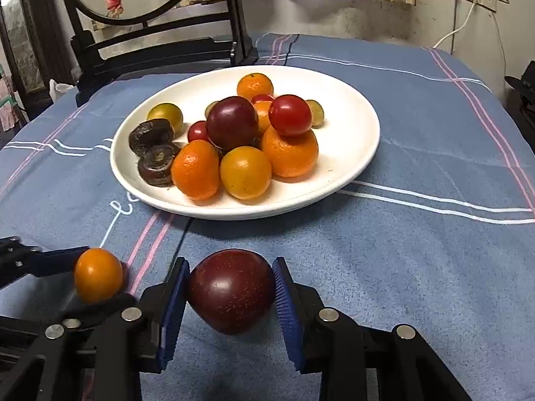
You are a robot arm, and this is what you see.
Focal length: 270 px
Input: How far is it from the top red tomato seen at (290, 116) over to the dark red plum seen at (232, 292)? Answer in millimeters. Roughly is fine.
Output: 118 mm
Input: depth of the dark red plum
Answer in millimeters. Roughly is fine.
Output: 102 mm
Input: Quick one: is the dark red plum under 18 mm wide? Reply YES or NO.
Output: NO
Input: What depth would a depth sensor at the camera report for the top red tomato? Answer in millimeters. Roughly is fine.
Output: 166 mm
